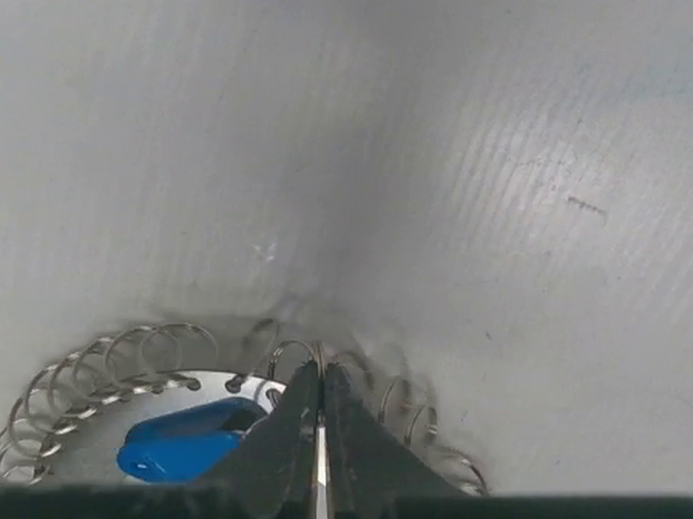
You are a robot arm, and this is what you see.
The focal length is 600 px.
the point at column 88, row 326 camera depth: 7.1 inches
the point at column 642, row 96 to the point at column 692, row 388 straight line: 3.3 inches
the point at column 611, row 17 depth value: 5.8 inches
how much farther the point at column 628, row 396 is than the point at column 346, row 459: 3.5 inches
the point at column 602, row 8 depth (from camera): 5.7 inches
